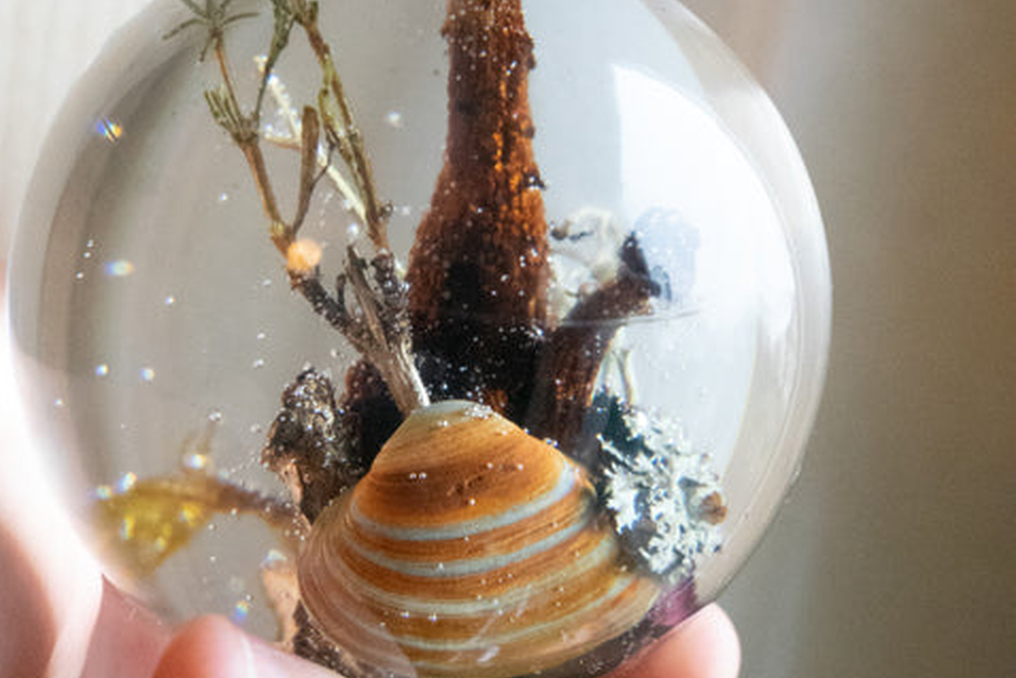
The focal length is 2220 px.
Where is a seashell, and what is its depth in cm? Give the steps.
Position in the image: (470, 553)
Endpoints: (305, 545), (653, 579)
Apparent size = sqrt((653 - 305)**2 + (579 - 545)**2) = 350 px
Actual size ~ 2.9 cm
Depth = focal length * actual size / apparent size = 2220 * 2.9 / 350 = 18.4 cm
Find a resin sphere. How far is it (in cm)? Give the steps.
Position in the image: (419, 309)
Endpoints: (37, 168), (802, 443)
Apparent size = sqrt((802 - 37)**2 + (443 - 168)**2) = 813 px
Actual size ~ 6.8 cm
Depth = focal length * actual size / apparent size = 2220 * 6.8 / 813 = 18.6 cm
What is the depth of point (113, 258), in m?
0.189
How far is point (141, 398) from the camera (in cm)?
18.6
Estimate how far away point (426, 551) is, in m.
0.180
